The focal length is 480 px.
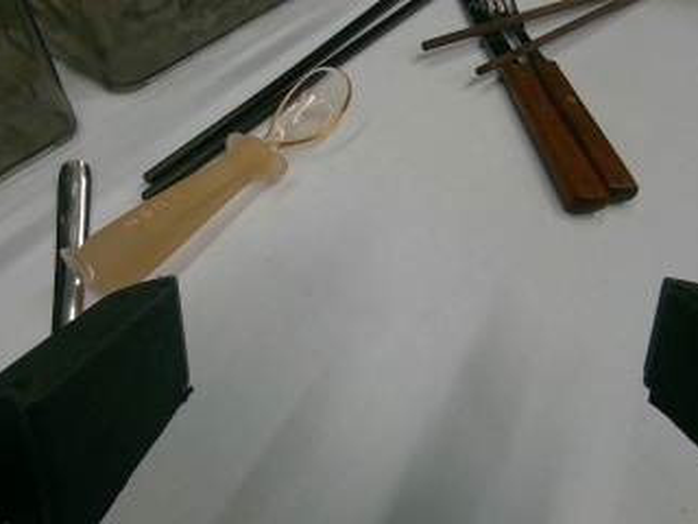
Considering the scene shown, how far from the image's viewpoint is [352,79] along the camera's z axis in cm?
23.3

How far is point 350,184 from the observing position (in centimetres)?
19.0

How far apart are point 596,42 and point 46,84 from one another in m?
0.292

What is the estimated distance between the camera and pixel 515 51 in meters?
0.250

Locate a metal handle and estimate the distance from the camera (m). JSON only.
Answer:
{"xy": [68, 232], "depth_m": 0.163}

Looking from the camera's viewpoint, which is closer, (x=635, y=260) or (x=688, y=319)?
(x=688, y=319)

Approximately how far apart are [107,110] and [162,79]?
0.096 feet

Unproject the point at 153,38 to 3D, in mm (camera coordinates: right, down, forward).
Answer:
(-82, -95, 204)

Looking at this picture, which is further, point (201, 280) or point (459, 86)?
point (459, 86)

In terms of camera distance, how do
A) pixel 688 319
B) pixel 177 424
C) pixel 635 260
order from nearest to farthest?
pixel 688 319 → pixel 177 424 → pixel 635 260

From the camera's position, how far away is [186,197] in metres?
0.162

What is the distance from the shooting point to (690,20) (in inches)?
12.45

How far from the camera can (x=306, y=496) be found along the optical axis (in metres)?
0.123

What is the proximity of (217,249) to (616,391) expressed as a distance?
14.1 centimetres

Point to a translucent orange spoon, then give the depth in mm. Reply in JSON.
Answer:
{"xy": [195, 201], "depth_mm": 164}

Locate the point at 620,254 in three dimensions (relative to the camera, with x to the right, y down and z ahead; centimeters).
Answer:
(10.8, -0.3, 18.3)

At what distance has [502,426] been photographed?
0.138 m

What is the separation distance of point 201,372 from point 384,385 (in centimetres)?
5.4

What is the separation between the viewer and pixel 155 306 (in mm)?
77
